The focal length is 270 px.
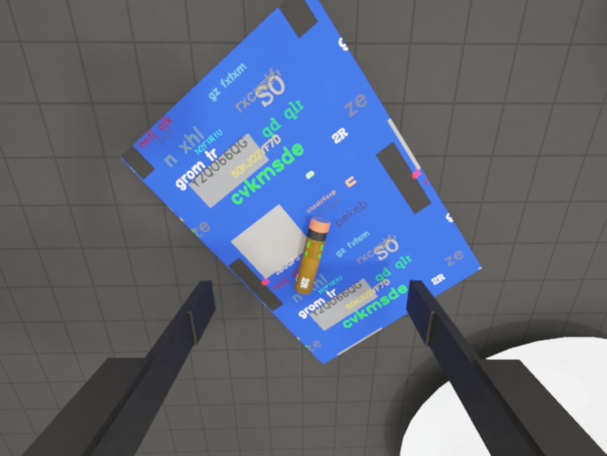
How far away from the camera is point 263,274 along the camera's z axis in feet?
0.529

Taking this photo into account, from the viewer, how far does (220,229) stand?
0.151 m

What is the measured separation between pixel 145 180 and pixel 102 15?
0.076 metres

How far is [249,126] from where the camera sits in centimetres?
13.4

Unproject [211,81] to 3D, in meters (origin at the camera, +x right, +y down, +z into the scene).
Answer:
(-0.043, -0.068, 0.127)

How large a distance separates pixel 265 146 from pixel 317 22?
2.29 inches

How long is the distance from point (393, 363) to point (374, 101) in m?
0.177

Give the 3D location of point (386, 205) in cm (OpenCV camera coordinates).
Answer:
(4.5, -1.2, 14.9)

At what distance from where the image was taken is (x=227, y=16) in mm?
127

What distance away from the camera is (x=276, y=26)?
0.394ft

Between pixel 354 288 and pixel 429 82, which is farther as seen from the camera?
pixel 354 288

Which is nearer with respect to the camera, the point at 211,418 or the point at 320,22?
the point at 320,22

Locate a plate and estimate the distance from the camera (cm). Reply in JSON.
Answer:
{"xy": [555, 368], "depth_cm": 19.8}

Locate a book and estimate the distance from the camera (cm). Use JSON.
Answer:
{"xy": [295, 166], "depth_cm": 14.1}

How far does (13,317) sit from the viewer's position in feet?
0.588

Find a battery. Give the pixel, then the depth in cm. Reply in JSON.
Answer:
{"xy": [311, 255], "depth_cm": 14.6}

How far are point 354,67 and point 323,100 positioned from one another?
0.063 ft

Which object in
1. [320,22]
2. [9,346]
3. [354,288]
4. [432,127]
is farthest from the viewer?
[9,346]

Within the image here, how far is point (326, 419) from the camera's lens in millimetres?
218

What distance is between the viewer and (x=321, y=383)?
0.672 ft
